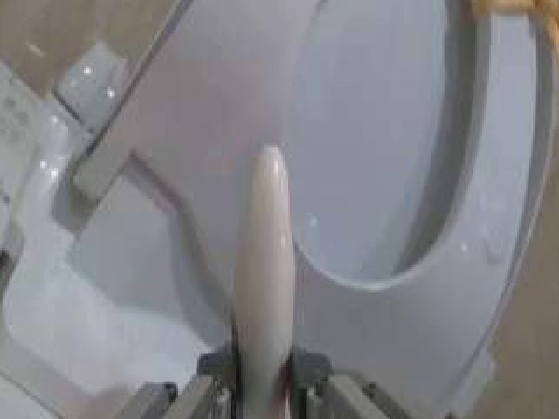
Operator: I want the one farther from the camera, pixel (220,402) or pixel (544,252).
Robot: Pixel (544,252)
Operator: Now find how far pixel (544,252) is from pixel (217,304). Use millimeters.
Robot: Approximately 657 millimeters
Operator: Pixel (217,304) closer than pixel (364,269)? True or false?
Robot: True
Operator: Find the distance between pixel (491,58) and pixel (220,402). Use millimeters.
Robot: Approximately 490 millimeters
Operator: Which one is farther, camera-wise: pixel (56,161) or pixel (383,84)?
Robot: Pixel (383,84)
